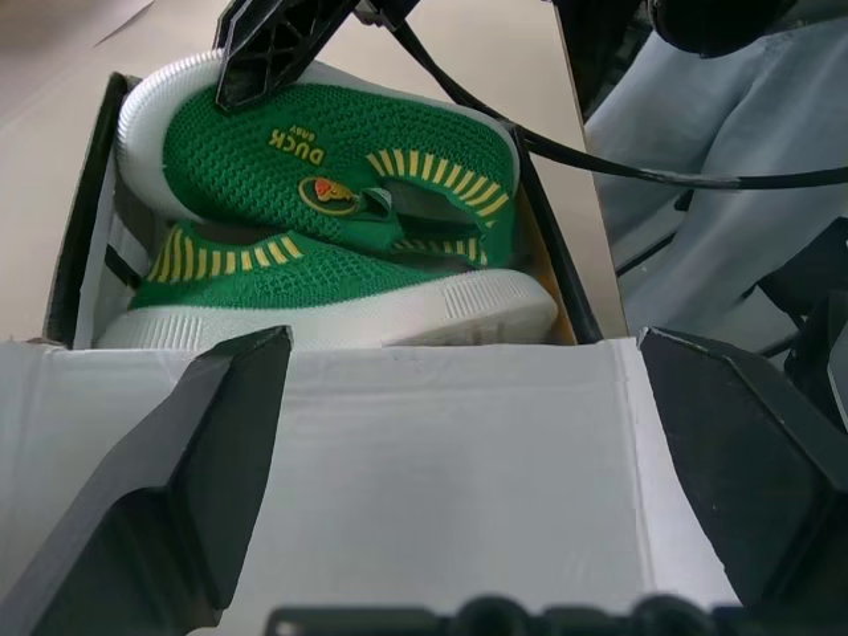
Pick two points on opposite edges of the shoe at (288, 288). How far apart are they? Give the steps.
Real size: about 14.6 cm
Edges: (142, 284), (549, 296)
Apparent size = sqrt((549 - 142)^2 + (296 - 284)^2) = 407 px
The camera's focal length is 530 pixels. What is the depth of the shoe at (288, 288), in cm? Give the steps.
Depth = focal length * real size / apparent size = 530 * 14.6 / 407 = 19.0 cm
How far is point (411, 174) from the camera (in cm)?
21.4
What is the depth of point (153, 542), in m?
0.062
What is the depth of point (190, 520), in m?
0.063
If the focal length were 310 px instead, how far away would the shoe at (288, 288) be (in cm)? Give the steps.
Depth = focal length * real size / apparent size = 310 * 14.6 / 407 = 11.1 cm
